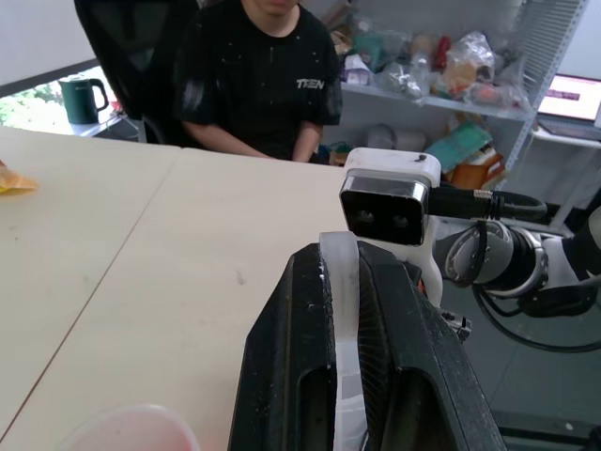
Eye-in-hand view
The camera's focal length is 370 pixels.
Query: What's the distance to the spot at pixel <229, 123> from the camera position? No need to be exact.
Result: I'd say 100 cm.
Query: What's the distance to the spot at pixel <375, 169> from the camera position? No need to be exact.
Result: I'd say 17 cm.
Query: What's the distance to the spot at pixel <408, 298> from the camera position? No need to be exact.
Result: I'd say 7 cm.
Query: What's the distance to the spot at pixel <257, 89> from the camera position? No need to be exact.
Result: I'd say 95 cm.
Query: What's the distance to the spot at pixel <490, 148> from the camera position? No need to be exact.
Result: I'd say 144 cm.
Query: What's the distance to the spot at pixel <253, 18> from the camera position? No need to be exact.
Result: I'd say 88 cm.
